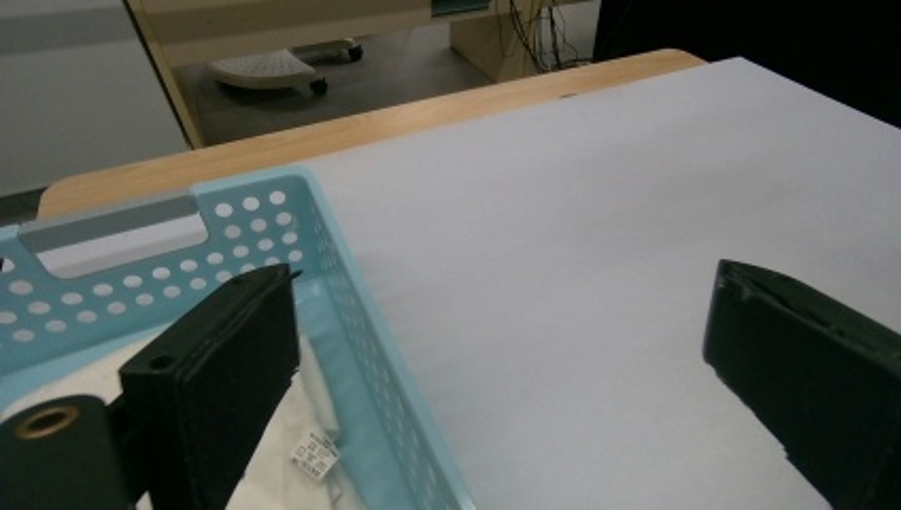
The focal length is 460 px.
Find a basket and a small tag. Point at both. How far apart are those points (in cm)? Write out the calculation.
Basket: pixel (107, 270), depth ≈ 25.6 cm
Small tag: pixel (313, 453), depth ≈ 20.6 cm
Difference across the image ≈ 15.3 cm
Depth difference = 25.6 − 20.6 = 5.0 cm
Distance = √(difference across the image² + depth difference²) = √(15.3² + 5.0²) = 16.1 cm
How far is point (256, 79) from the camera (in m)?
1.650
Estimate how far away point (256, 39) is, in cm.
126.9
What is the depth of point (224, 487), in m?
0.067
